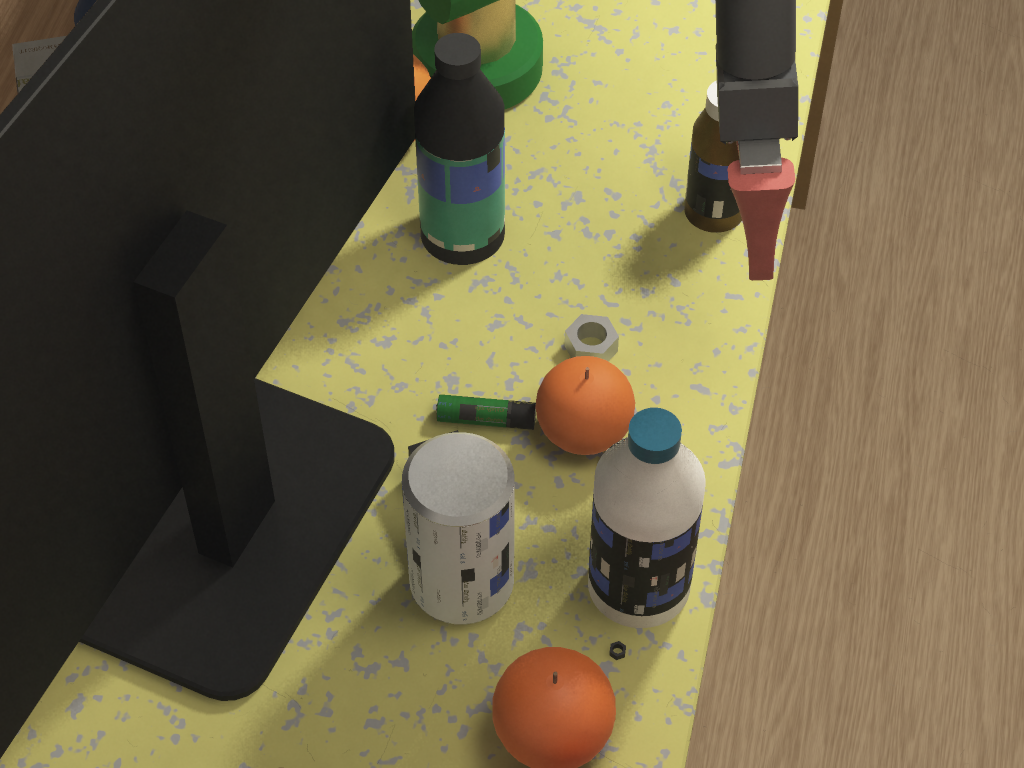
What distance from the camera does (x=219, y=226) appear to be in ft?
3.46

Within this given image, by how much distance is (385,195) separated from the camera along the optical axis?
1443 mm

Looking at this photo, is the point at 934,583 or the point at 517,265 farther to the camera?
the point at 934,583

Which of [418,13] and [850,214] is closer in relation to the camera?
[418,13]

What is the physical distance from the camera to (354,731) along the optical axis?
46.70 inches

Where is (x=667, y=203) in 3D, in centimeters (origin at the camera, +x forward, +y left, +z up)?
(143.9, -11.3, 13.2)

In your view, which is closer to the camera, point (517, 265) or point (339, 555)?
point (339, 555)

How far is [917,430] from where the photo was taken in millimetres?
2267

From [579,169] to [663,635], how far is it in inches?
15.51

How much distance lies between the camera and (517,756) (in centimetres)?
114.3

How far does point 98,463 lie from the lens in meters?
1.07

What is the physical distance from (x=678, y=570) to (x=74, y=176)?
448mm

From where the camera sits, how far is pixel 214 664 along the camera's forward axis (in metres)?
1.20

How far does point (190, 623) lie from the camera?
1.22m

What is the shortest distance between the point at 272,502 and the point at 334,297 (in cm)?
18.2

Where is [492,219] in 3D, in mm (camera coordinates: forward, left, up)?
(1378, 14, 115)

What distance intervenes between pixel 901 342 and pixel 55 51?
5.240 feet
